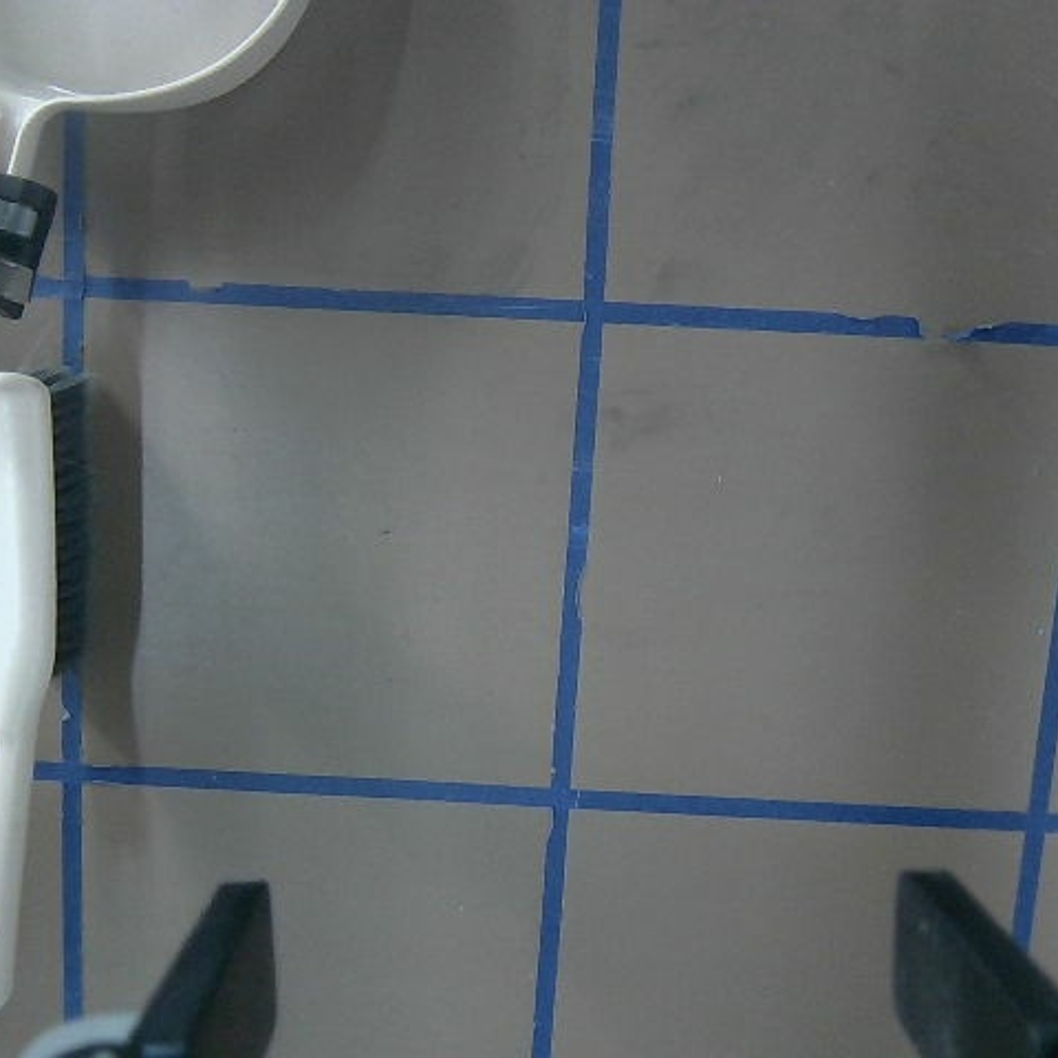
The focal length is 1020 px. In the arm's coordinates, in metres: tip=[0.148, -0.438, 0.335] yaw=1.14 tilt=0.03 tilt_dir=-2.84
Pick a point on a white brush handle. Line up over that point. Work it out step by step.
White brush handle: pixel (9, 516)
Spot straight below the gripper: (543, 598)
Offset right in the picture: about -0.230 m
Offset up in the picture: about 0.047 m
Picture right, in the arm's axes = (cos(yaw), sin(yaw)) = (cos(1.14), sin(1.14)) = (0.418, 0.909)
Picture up, in the arm's axes = (-sin(yaw), cos(yaw)) = (-0.909, 0.418)
Move = offset right * picture right + offset up * picture up = -0.230 * (0.418, 0.909) + 0.047 * (-0.909, 0.418) = (-0.139, -0.189) m
Target = tip + move = (0.148, -0.438) + (-0.139, -0.189) = (0.009, -0.627) m
Distance to move = sqrt((-0.139)^2 + (-0.189)^2) = 0.235 m
Lined up to begin with (within 0.02 m)? 0.235 >= 0.02, so no
